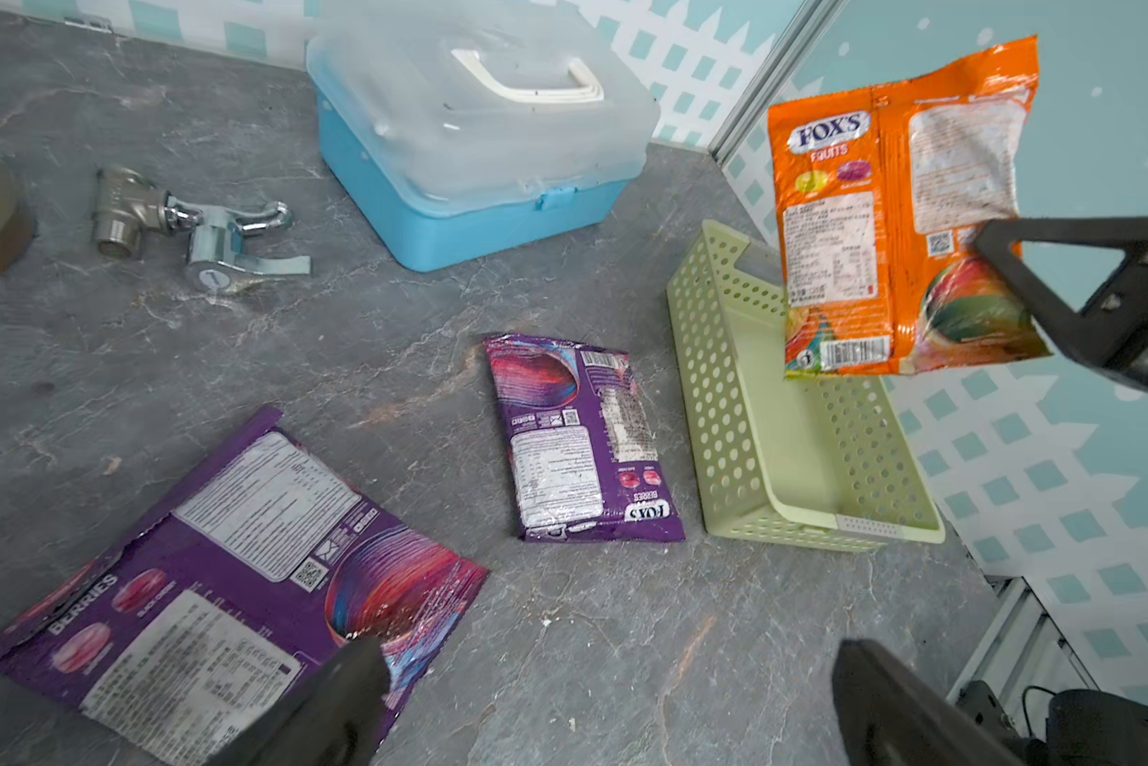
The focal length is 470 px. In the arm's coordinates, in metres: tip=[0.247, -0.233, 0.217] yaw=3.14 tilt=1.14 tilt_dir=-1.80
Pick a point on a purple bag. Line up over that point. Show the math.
Purple bag: pixel (592, 491)
Going straight down, the gripper lands at: (424, 730)
Error right in the picture ~ 0.085 m
Error up in the picture ~ 0.135 m
Picture right, in the arm's axes = (cos(yaw), sin(yaw)) = (cos(3.14), sin(3.14)) = (-1.000, 0.002)
Picture up, in the arm's axes = (-sin(yaw), cos(yaw)) = (-0.002, -1.000)
Move = error right * picture right + error up * picture up = 0.085 * (-1.000, 0.002) + 0.135 * (-0.002, -1.000) = (-0.085, -0.135) m
Goal = tip + move = (0.247, -0.233) + (-0.085, -0.135) = (0.162, -0.368) m
Distance to move = sqrt((-0.085)**2 + (-0.135)**2) = 0.160 m
Lined up to begin with (within 0.02 m)? 0.160 >= 0.02, so no
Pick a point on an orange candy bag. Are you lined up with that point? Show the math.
Orange candy bag: pixel (893, 159)
Going straight down, the gripper lands at: (424, 730)
Error right in the picture ~ 0.167 m
Error up in the picture ~ 0.248 m
Picture right, in the arm's axes = (cos(yaw), sin(yaw)) = (cos(3.14), sin(3.14)) = (-1.000, 0.002)
Picture up, in the arm's axes = (-sin(yaw), cos(yaw)) = (-0.002, -1.000)
Move = error right * picture right + error up * picture up = 0.167 * (-1.000, 0.002) + 0.248 * (-0.002, -1.000) = (-0.167, -0.248) m
Goal = tip + move = (0.247, -0.233) + (-0.167, -0.248) = (0.080, -0.481) m
Distance to move = sqrt((-0.167)**2 + (-0.248)**2) = 0.299 m
Lined up (within 0.02 m)? 0.299 >= 0.02, so no
